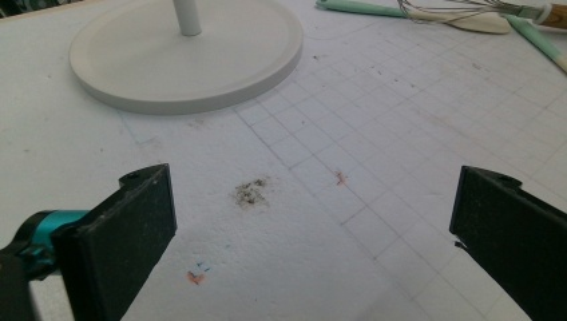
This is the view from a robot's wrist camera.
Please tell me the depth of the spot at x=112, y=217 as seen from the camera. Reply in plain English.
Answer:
The camera is 6.2 centimetres from the spot at x=112, y=217.
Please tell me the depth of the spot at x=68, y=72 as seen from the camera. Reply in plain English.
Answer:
The camera is 24.5 centimetres from the spot at x=68, y=72.
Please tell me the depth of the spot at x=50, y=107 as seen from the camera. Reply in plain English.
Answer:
The camera is 21.5 centimetres from the spot at x=50, y=107.
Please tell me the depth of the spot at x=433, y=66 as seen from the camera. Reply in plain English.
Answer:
The camera is 25.8 centimetres from the spot at x=433, y=66.
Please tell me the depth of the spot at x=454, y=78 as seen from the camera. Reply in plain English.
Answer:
The camera is 24.6 centimetres from the spot at x=454, y=78.
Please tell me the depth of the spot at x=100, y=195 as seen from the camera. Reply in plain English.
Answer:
The camera is 16.6 centimetres from the spot at x=100, y=195.
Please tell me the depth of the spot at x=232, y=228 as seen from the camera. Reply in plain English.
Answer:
Depth: 15.5 centimetres.
